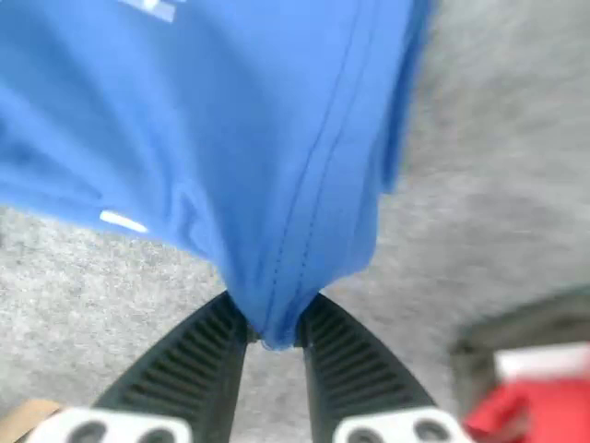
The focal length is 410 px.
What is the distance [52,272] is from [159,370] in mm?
156

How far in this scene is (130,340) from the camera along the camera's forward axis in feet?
0.735

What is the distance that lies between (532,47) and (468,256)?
0.097 metres

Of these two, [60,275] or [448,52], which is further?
[60,275]

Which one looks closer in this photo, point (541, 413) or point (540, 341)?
point (541, 413)

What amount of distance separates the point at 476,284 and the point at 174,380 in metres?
0.173

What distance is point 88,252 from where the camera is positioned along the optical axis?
0.206 meters

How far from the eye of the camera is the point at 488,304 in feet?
0.725

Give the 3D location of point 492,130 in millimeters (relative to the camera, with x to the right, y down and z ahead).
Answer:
(82, -40, 181)

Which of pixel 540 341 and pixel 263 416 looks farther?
pixel 263 416

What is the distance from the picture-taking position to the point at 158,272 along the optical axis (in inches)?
8.24

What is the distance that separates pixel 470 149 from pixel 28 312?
0.778ft

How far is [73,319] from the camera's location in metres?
0.222

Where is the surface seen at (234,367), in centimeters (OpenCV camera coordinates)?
(-1.7, 3.6, 10.1)

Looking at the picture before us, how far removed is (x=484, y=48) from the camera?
0.548ft

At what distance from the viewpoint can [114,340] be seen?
225 millimetres

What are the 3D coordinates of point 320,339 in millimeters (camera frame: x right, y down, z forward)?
(4, 30, 105)

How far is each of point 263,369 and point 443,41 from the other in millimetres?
189

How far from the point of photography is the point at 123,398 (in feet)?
0.265

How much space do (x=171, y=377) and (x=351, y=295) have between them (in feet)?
0.461

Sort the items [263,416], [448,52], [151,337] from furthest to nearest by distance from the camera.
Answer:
[263,416], [151,337], [448,52]

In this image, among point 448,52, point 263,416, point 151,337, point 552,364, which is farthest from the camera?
point 263,416

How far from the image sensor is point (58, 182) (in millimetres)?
155
